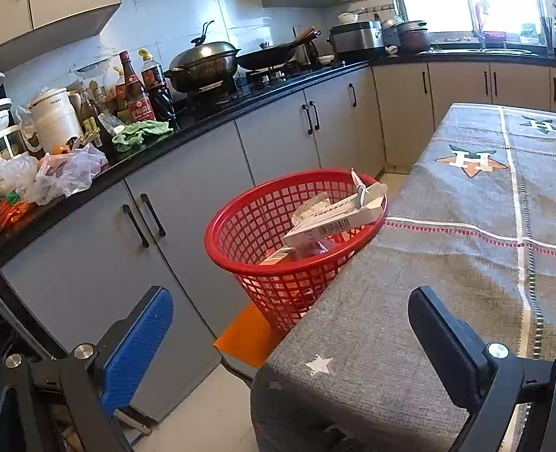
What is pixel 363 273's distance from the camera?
22.1 centimetres

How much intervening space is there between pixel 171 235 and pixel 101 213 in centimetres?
21.2

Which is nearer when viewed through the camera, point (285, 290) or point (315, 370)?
point (315, 370)

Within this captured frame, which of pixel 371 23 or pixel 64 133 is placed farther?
pixel 371 23

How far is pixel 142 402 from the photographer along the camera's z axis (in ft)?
2.415

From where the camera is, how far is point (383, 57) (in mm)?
1443

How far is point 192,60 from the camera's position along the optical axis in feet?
3.014

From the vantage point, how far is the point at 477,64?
3.596 ft

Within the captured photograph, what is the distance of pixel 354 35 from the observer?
4.653ft

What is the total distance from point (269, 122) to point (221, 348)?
779 mm

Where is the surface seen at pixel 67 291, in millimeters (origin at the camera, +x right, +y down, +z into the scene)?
(-501, 165, 546)

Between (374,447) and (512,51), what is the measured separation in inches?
79.09

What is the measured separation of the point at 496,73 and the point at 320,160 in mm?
1106

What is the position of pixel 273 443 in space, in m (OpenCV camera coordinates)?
(-0.007, 0.209, 0.220)

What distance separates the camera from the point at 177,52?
1147 millimetres

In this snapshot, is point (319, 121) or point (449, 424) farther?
point (319, 121)

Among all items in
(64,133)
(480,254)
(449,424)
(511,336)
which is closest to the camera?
(449,424)

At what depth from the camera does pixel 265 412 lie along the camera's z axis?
0.207 metres

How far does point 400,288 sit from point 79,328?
2.415ft

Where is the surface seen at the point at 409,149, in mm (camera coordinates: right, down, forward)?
(841, -485, 1675)

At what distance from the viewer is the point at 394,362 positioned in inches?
5.95

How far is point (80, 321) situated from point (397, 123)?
1.845 metres

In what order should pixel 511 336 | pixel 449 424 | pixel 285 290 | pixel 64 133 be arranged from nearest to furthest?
pixel 449 424 → pixel 511 336 → pixel 285 290 → pixel 64 133
